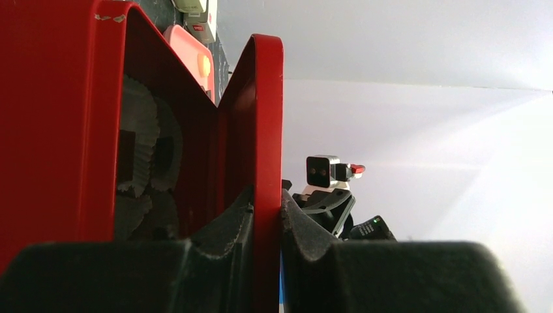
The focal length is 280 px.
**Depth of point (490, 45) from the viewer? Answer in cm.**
62.7 centimeters

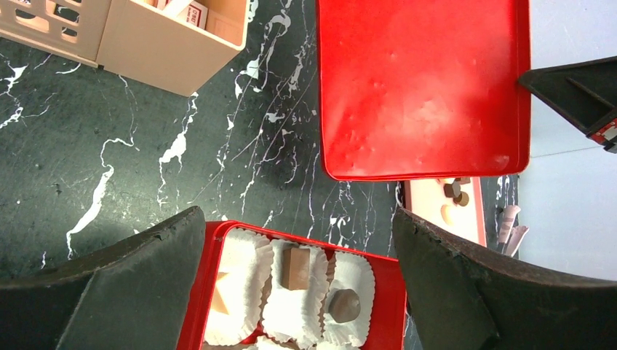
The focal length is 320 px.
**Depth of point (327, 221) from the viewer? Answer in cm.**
33.2 centimeters

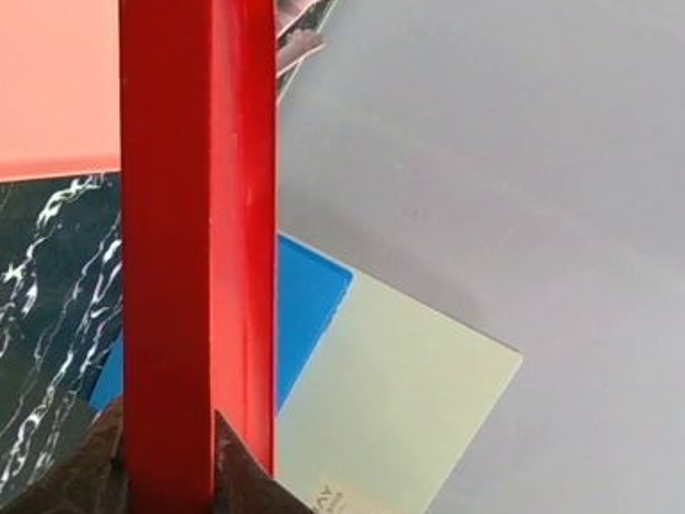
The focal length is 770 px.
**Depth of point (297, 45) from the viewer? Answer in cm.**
67.6 centimeters

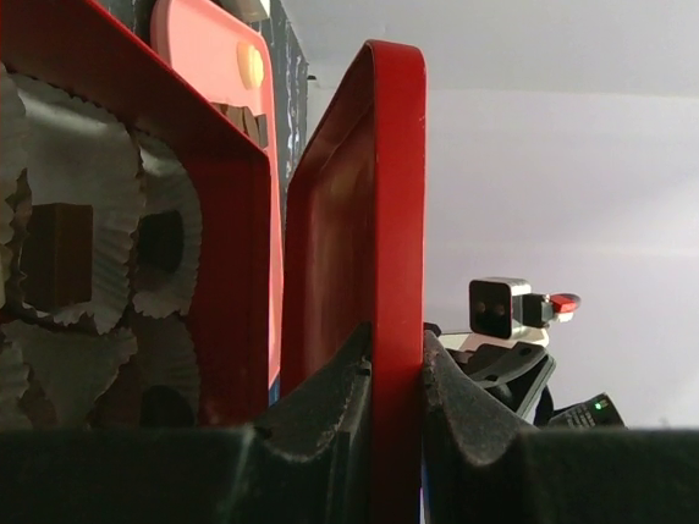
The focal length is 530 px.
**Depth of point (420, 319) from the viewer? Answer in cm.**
11.2 centimeters

